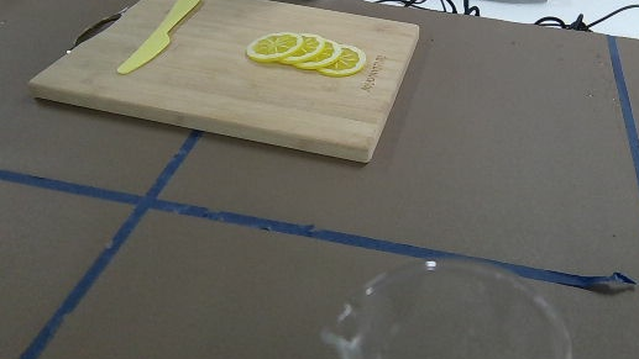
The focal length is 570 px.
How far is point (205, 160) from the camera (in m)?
0.48
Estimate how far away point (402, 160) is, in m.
0.50
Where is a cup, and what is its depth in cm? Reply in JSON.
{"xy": [440, 337], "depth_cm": 36.4}
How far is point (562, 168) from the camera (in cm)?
50.8
